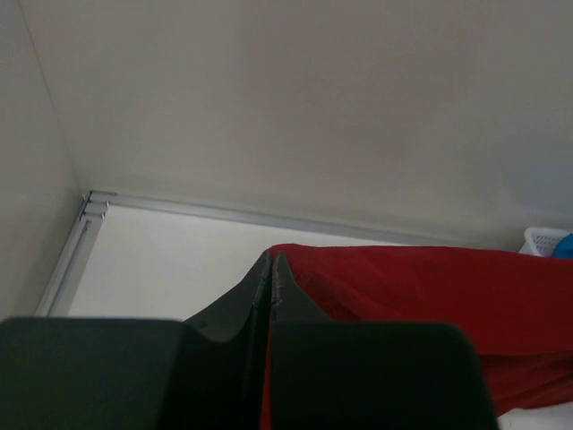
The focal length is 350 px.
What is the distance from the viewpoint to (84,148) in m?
0.606

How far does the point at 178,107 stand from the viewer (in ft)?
1.778

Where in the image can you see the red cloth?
(430, 296)

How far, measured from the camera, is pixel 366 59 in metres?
0.482

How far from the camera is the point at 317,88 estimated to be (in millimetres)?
516

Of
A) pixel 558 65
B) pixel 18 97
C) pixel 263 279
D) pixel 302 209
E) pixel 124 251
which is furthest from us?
pixel 302 209

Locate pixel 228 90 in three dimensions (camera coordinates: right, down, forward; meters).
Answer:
(-0.086, -0.188, 0.519)

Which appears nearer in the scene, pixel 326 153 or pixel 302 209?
pixel 326 153

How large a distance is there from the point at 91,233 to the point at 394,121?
1.858 ft

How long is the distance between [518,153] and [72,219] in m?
0.823

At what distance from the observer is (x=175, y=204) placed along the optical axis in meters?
0.712

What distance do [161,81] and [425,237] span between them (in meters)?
0.648

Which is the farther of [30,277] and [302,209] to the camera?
[302,209]

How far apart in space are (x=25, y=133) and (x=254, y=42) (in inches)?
13.16

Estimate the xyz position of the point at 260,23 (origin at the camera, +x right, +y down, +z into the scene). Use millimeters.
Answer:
(-32, -247, 443)

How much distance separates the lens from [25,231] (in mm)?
508

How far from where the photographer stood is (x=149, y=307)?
574 millimetres

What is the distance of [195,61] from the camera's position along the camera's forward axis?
18.99 inches
